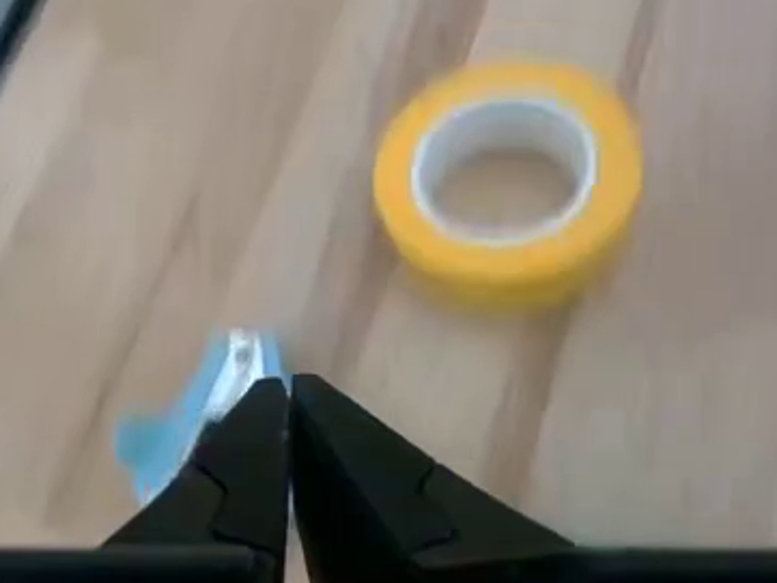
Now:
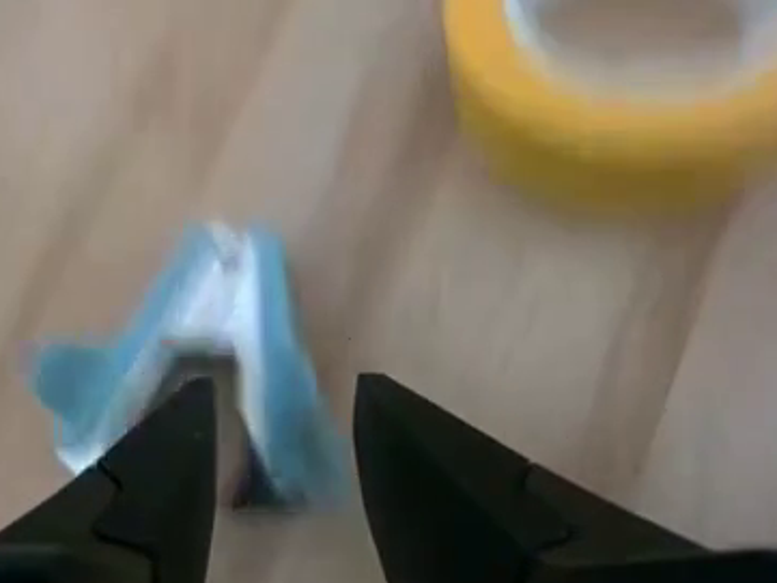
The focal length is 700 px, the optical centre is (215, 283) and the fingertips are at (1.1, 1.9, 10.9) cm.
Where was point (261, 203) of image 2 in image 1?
[264, 314]
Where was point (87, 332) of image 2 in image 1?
[147, 408]
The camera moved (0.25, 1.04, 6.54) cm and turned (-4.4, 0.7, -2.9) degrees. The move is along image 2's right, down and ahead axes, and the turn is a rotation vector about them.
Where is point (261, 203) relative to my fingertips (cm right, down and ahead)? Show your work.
Match in image 1: (264, 314)
Lens distortion: small
With the camera's turn undone = (264, 314) rotated by (4.4, -0.7, 2.9) degrees = (255, 262)
Disparity in y = 262 - 203 = 59 px
Pixels from centre = 262 - 283 = -21 px
Depth = (focal length * move down - pixels from centre * move ahead) / disparity = (700 * 1.04 - (-21) * 6.54) / 59 = (728 - (-137.34)) / 59 = 865.34 / 59 = 14.7 cm
Right of the camera = (x - centre x) * depth / focal length = (261 - 215) * 14.7 / 700 = 1.0 cm
Down from the camera = (y - centre y) * depth / focal length = (203 - 283) * 14.7 / 700 = -1.7 cm
Offset = (right, down, depth) - fingertips = (1.0, -1.7, 14.7) - (1.1, 1.9, 10.9) = (-0.1, -3.6, 3.8) cm
Between the fingers? no
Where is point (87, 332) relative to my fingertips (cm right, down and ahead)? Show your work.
Match in image 1: (147, 408)
Lens distortion: small
With the camera's turn undone = (147, 408) rotated by (4.4, -0.7, 2.9) degrees = (134, 350)
Disparity in x = 134 - 87 = 47 px
Pixels from centre = 134 - 215 = -81 px
Depth = (focal length * move right - pixels from centre * move ahead) / disparity = (700 * 0.25 - (-81) * 6.54) / 47 = (175 - (-529.74)) / 47 = 704.74 / 47 = 15.0 cm
Right of the camera = (x - centre x) * depth / focal length = (87 - 215) * 15.0 / 700 = -2.7 cm
Down from the camera = (y - centre y) * depth / focal length = (332 - 283) * 15.0 / 700 = 1.1 cm
Offset = (right, down, depth) - fingertips = (-2.7, 1.1, 15.0) - (1.1, 1.9, 10.9) = (-3.8, -0.8, 4.1) cm
Between the fingers? no
